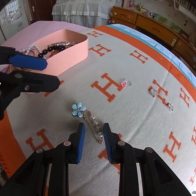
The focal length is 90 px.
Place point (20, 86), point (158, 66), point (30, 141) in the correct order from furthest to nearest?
point (158, 66)
point (30, 141)
point (20, 86)

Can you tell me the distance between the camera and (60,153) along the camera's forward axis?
5.8 cm

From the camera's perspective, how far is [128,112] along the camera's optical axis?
6.17 inches

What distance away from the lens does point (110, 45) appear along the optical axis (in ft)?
0.775

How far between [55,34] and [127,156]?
30.0 cm

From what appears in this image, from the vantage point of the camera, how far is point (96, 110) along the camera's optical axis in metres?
0.155

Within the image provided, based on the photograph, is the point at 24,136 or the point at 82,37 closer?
the point at 24,136

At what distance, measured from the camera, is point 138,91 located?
0.176 metres

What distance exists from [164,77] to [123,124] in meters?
0.185

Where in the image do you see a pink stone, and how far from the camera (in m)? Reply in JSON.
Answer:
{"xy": [124, 83], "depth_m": 0.179}

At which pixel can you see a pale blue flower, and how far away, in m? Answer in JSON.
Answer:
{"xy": [89, 120], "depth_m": 0.141}

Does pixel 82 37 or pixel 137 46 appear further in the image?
pixel 137 46

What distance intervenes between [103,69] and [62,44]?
0.398ft

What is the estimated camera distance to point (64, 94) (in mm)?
164

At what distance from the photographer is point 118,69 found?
19.6 centimetres

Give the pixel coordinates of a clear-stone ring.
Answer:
(154, 91)

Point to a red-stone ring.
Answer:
[170,106]

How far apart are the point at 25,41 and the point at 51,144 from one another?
2.999ft

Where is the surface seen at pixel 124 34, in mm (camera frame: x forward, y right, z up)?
(280, 105, 245)

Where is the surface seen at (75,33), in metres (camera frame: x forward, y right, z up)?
(0.186, -0.053, 0.164)

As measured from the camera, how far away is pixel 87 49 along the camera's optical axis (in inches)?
7.23
